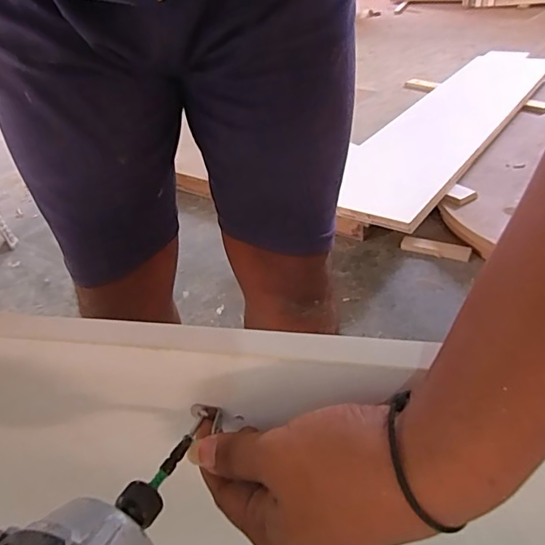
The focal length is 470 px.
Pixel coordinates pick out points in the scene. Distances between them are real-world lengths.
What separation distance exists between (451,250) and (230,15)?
3.229ft

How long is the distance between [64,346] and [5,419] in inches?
4.51

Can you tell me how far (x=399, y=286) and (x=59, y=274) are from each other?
3.052ft

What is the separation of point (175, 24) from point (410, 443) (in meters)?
0.371

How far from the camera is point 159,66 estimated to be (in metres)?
0.414

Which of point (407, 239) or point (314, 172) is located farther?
point (407, 239)

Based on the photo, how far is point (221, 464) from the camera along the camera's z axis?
0.737 ft

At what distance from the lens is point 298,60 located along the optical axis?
387 millimetres

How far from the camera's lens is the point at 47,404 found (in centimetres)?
28.6

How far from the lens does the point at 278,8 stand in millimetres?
374

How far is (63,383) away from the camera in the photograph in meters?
0.268

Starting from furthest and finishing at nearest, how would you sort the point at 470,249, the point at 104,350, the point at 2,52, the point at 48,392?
the point at 470,249 > the point at 2,52 > the point at 48,392 > the point at 104,350

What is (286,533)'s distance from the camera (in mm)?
187

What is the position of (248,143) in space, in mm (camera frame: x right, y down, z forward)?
(-21, -114, 416)

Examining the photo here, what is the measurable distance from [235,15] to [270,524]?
1.180 ft

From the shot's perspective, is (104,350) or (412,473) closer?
(412,473)

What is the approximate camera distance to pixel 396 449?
166 mm

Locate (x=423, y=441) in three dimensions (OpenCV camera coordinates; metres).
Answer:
(0.052, 0.059, 0.162)

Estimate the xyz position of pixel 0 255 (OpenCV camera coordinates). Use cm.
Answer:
(-82.1, -5.0, 142.1)

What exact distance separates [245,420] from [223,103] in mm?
278

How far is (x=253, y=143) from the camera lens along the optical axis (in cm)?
41.3

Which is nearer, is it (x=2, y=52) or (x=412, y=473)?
(x=412, y=473)

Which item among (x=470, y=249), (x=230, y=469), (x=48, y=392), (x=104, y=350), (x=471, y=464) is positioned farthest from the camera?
(x=470, y=249)
